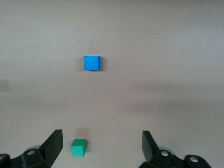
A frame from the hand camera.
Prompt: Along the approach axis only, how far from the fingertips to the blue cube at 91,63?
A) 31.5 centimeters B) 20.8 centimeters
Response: A) 31.5 centimeters

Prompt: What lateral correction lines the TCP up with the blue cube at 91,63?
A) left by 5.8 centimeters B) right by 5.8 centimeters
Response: A) left by 5.8 centimeters

